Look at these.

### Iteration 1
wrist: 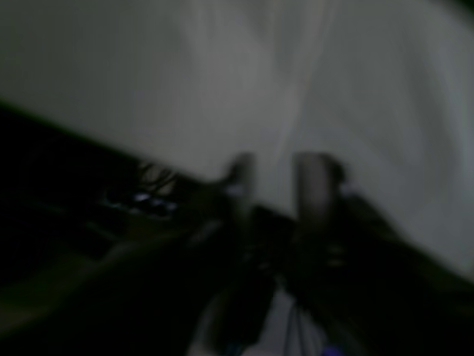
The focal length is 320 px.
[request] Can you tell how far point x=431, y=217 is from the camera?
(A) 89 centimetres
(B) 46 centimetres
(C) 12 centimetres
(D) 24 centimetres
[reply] (D) 24 centimetres

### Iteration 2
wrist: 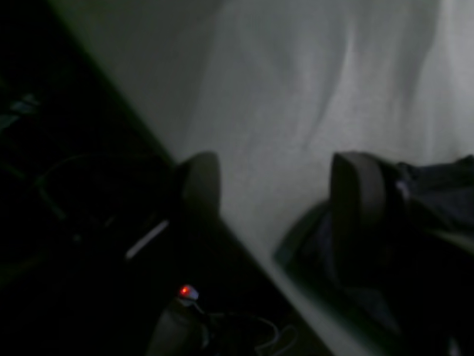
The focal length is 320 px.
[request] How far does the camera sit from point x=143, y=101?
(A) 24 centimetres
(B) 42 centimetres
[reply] (A) 24 centimetres
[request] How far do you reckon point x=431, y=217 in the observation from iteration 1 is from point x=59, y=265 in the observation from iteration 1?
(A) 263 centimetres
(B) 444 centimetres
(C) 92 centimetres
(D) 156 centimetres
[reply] (C) 92 centimetres
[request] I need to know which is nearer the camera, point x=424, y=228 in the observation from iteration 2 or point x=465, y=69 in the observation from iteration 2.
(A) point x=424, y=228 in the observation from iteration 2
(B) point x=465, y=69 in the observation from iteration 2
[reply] (A) point x=424, y=228 in the observation from iteration 2
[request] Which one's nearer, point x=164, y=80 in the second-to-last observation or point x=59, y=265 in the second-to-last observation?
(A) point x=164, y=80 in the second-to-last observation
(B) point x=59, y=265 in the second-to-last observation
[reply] (A) point x=164, y=80 in the second-to-last observation
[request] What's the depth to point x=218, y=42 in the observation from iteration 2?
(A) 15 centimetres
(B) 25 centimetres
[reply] (B) 25 centimetres
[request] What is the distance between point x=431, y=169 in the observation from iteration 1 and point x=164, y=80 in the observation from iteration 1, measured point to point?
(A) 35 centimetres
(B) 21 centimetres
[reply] (B) 21 centimetres
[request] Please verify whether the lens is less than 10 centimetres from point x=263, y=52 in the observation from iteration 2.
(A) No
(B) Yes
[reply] (A) No
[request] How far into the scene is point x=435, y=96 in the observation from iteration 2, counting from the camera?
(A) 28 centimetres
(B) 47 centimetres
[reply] (A) 28 centimetres
